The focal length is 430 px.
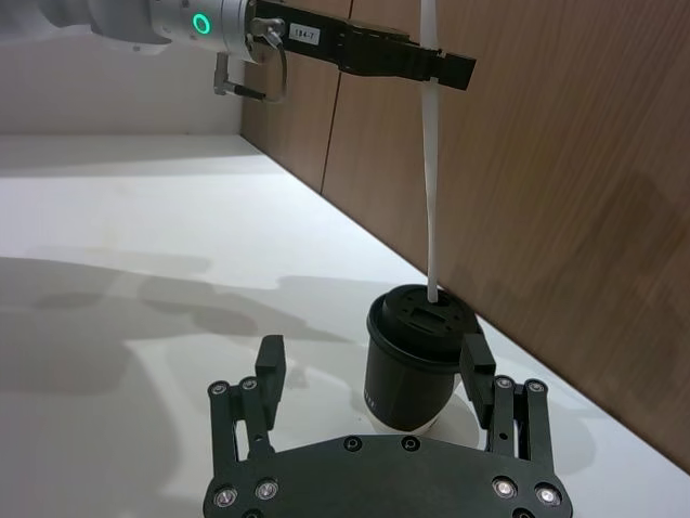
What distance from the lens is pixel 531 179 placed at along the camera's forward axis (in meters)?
0.43

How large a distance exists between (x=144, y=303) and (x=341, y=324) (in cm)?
20.2

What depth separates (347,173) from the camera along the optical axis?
2.263ft

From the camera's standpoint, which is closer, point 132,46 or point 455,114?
point 132,46

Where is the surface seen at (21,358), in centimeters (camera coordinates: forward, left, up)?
(34.7, 26.6, -8.2)

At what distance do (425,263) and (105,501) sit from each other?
1.420 feet

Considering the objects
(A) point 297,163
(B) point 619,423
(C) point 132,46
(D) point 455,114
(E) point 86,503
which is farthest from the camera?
(A) point 297,163

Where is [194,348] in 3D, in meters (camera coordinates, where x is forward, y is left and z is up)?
(0.388, 0.137, -0.082)

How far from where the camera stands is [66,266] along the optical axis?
45.6 centimetres

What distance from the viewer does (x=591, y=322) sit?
409 mm

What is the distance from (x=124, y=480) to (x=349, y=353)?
8.34 inches

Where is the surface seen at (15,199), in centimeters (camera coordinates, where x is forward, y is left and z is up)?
(55.3, 43.1, 7.7)

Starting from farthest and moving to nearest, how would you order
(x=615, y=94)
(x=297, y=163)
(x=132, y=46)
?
(x=297, y=163), (x=615, y=94), (x=132, y=46)

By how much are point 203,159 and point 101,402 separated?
56.0 centimetres

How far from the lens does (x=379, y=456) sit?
11.9cm

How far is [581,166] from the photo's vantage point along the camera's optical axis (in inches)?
15.31

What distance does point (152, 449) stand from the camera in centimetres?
30.1

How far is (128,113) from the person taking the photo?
0.84m

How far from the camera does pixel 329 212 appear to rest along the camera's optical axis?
27.39 inches

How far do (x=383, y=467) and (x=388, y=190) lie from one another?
0.53 m

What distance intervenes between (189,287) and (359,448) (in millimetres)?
381

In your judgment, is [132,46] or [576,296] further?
[576,296]

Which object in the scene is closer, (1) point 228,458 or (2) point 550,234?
(1) point 228,458
